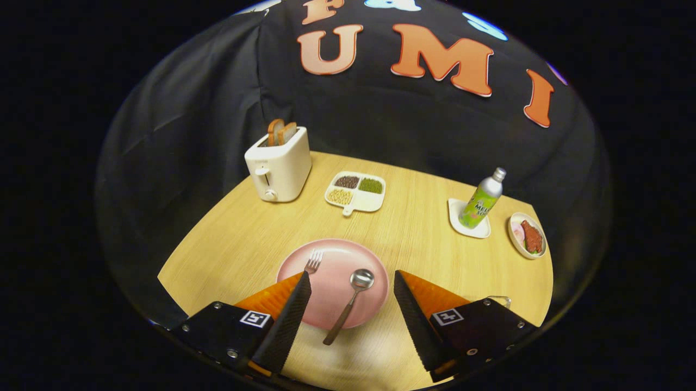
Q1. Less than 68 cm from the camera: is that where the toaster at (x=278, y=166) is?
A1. Yep

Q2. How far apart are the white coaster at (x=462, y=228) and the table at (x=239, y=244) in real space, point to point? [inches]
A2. About 22.3 in

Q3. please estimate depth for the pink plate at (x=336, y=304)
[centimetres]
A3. About 26.6 cm

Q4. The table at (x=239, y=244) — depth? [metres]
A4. About 0.359 m

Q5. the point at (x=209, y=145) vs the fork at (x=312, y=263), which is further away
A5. The point at (x=209, y=145)

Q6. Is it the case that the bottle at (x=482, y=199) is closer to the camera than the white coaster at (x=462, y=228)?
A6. Yep

